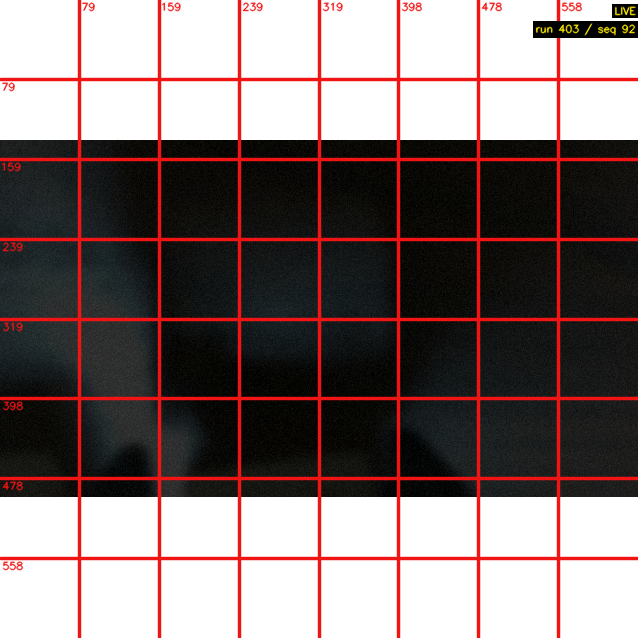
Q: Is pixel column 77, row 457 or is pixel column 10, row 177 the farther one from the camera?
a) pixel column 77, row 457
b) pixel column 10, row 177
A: a) pixel column 77, row 457
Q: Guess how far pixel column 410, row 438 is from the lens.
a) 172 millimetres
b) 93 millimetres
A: b) 93 millimetres
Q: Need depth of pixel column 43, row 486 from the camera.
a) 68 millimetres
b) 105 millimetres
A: b) 105 millimetres
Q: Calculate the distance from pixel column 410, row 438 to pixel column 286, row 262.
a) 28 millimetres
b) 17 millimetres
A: a) 28 millimetres
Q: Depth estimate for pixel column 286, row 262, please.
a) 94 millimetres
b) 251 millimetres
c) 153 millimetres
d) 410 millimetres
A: a) 94 millimetres
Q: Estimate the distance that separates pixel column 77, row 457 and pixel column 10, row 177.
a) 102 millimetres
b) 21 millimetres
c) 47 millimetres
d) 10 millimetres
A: c) 47 millimetres
